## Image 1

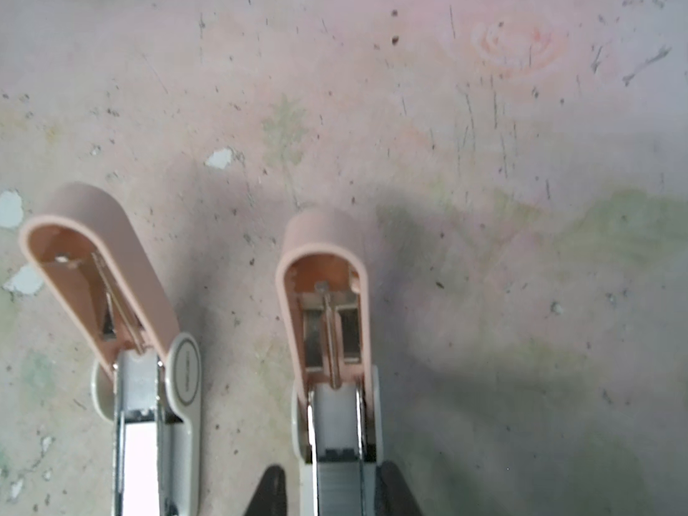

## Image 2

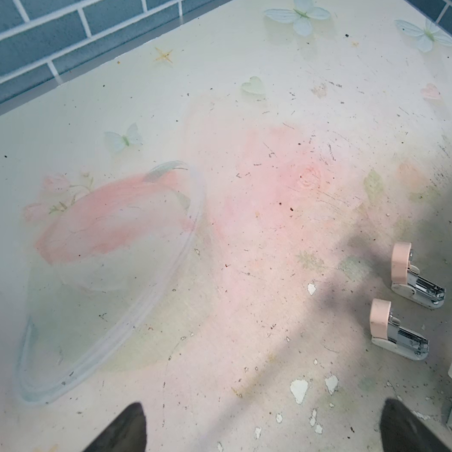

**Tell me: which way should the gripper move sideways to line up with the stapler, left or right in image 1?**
Left

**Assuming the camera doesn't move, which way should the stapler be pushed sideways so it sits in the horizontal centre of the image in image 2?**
Left

